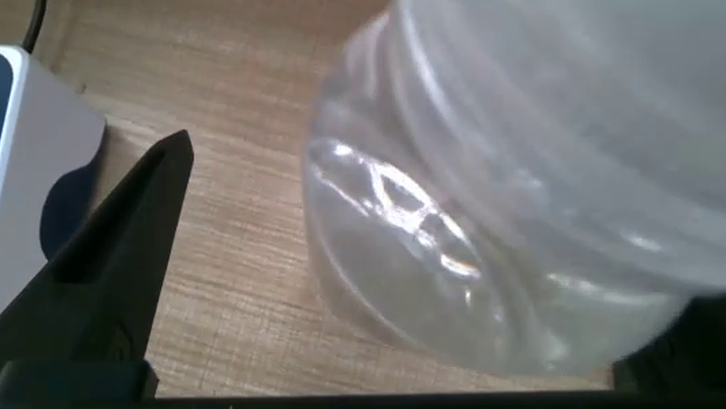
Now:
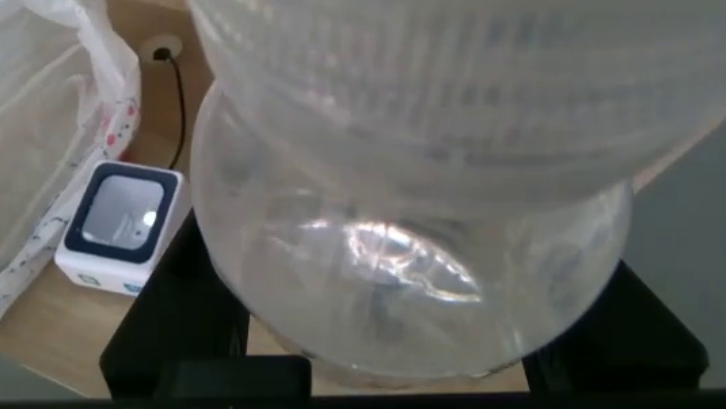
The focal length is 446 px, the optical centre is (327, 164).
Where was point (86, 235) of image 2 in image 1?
out of view
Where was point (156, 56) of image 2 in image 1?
out of view
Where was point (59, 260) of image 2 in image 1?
out of view
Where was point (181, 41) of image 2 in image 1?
out of view
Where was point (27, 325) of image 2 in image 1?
out of view
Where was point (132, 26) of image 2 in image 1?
out of view
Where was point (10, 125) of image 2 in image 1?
out of view
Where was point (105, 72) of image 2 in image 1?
out of view
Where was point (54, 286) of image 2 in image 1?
out of view
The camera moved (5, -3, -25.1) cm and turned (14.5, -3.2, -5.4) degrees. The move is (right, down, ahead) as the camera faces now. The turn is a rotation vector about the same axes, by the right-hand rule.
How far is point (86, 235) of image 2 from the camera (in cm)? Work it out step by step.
In image 1: out of view, so can't triangulate
Estimated depth ≈ 42.2 cm
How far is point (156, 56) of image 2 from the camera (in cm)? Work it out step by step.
In image 1: out of view, so can't triangulate
Estimated depth ≈ 64.3 cm
